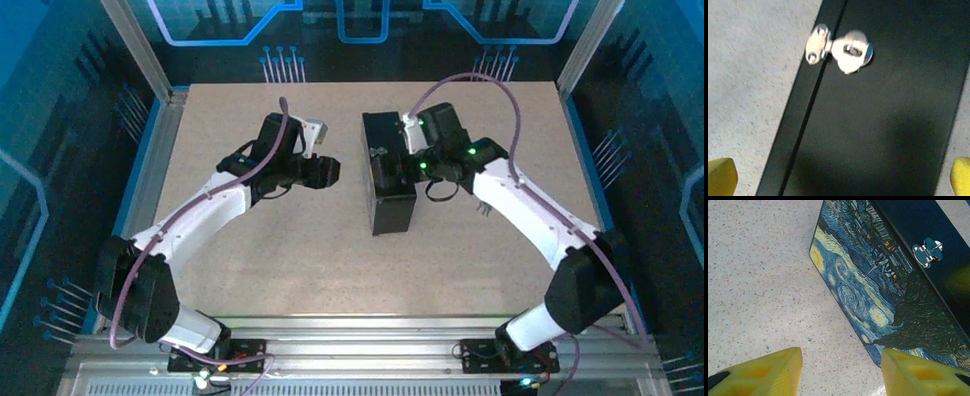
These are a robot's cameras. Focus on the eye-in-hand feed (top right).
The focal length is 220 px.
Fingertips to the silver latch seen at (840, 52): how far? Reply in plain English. From the end effector fingertips to the silver latch seen at (840, 52) it is 6.1 cm.
